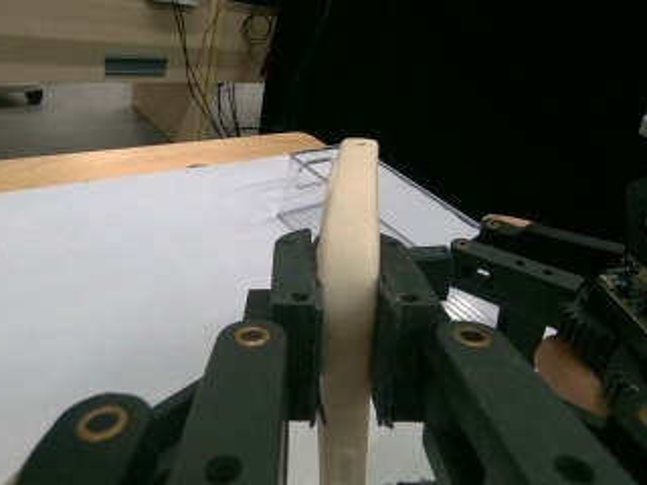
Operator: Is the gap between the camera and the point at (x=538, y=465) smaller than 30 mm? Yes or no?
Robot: no
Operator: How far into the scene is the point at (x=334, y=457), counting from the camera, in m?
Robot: 0.10
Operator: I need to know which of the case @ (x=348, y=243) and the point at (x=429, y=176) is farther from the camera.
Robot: point at (x=429, y=176)
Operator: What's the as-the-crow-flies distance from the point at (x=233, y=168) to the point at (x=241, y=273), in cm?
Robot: 19
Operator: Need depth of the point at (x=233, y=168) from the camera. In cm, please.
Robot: 53
